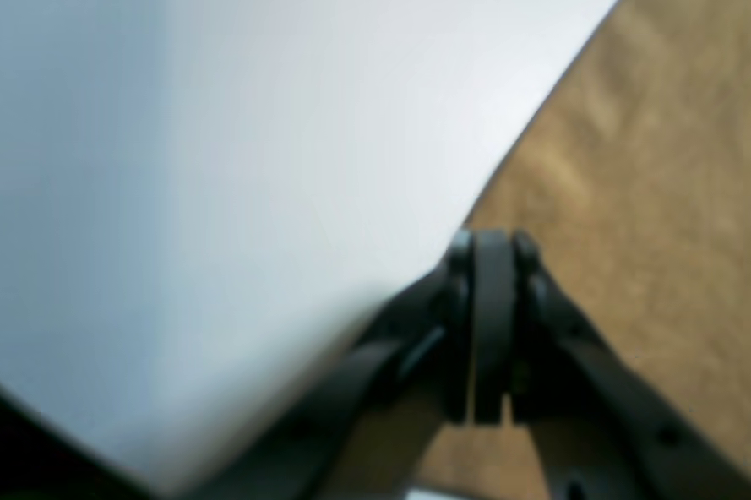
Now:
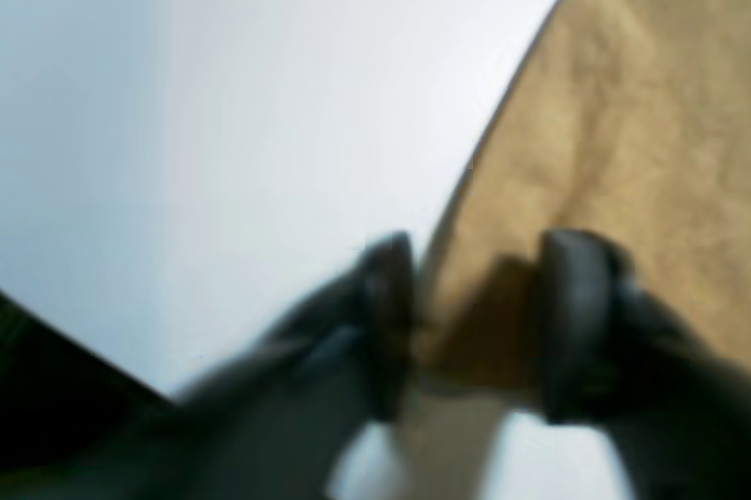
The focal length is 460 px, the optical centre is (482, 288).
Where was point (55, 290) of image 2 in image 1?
[84, 410]
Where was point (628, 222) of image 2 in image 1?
hidden
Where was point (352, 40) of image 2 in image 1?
[337, 202]
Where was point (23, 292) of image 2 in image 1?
[58, 411]
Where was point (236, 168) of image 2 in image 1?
[238, 307]
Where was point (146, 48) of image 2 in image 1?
[169, 211]
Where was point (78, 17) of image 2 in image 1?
[115, 187]
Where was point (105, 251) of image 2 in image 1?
[126, 377]
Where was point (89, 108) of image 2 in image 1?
[120, 260]
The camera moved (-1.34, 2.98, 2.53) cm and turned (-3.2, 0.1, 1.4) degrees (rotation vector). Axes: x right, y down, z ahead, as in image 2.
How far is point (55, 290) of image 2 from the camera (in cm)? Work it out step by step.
Same point in image 1: (84, 410)
Lens distortion: small
Corrected for the turn = (84, 410) rotated by (3.2, -0.1, -1.4) degrees = (91, 393)
Shift in y = 393 - 290 = 103 px
Pixels from centre = 393 - 288 = 105 px
Depth = (focal length * move down - pixels from centre * move ahead) / shift = (460 * 2.98 - 105 * 2.53) / 103 = (1370.8 - 265.65) / 103 = 1105.15 / 103 = 10.7 cm
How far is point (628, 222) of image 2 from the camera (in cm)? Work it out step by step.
Same point in image 1: hidden, so can't triangulate
Estimated depth ≈ 12.8 cm
